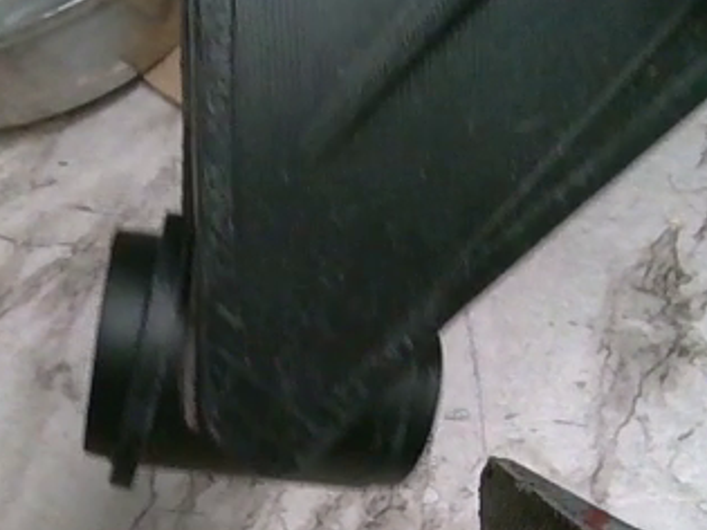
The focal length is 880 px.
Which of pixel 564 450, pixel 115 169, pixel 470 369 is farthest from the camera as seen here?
pixel 115 169

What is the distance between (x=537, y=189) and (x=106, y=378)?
0.174 ft

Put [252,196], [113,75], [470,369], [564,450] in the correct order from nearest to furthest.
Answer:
[252,196] < [564,450] < [470,369] < [113,75]

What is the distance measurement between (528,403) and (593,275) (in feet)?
0.23

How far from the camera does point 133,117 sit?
0.54 metres

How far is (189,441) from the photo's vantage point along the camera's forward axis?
0.346 feet

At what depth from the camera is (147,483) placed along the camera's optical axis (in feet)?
1.10

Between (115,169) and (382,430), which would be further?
(115,169)

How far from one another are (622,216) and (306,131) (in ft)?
1.07

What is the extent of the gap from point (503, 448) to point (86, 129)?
0.35 metres

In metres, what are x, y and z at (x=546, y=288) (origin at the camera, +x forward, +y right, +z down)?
(0.373, 0.078, 0.011)

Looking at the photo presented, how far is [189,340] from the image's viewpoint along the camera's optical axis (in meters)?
0.10

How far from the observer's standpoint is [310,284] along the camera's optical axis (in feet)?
0.30

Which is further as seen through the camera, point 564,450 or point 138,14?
point 138,14

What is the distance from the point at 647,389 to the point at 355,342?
0.26 metres

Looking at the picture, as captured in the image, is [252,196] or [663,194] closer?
[252,196]

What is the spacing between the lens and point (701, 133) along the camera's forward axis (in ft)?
1.39

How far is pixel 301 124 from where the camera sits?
3.55 inches

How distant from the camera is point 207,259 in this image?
91 mm

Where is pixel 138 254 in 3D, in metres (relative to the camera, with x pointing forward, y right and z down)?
(0.106, -0.026, -0.001)

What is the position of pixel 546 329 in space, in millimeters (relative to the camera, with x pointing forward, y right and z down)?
(357, 75, 26)

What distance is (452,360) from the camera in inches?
13.96

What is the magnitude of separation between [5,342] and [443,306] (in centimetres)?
36.7
